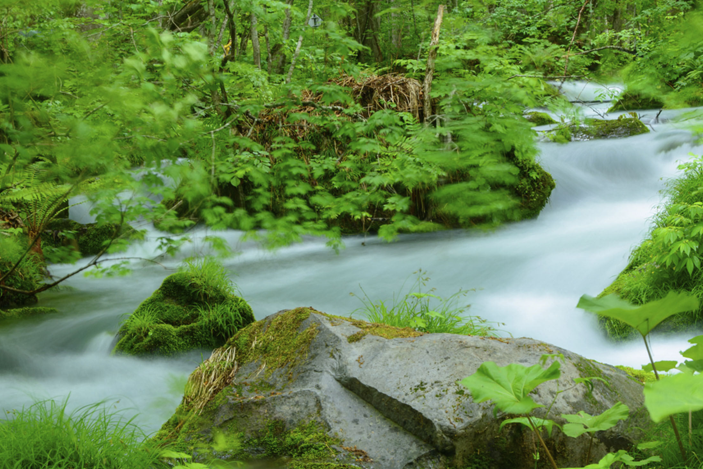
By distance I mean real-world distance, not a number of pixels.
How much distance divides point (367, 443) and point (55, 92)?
6.90ft

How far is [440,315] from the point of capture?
451cm

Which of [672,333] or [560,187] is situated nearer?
[672,333]

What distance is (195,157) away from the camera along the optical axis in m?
4.37

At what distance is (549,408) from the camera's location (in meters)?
2.59

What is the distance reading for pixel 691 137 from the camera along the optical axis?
24.1 feet

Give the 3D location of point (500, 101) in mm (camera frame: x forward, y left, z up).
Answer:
(2497, -561, 495)

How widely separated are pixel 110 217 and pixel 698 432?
319 cm

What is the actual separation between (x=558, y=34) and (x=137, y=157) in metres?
2.87

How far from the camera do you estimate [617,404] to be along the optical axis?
2048 millimetres

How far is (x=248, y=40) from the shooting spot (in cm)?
916

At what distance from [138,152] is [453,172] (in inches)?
66.8

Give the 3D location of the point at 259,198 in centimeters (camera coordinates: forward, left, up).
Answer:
(457, 59, 23)

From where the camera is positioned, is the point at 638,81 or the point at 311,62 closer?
the point at 638,81

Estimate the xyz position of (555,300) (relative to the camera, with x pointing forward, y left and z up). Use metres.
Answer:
(5.39, -1.69, -0.54)

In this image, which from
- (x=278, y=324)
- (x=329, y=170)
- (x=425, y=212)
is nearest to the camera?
(x=278, y=324)

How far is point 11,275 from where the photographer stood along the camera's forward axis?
5.91 meters

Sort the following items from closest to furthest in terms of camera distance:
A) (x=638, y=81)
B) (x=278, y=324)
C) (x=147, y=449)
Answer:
1. (x=638, y=81)
2. (x=147, y=449)
3. (x=278, y=324)

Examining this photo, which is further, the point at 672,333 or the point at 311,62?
the point at 311,62

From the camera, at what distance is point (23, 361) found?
195 inches

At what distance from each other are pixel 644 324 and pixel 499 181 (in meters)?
0.71

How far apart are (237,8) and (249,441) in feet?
10.3

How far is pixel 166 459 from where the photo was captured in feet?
8.69
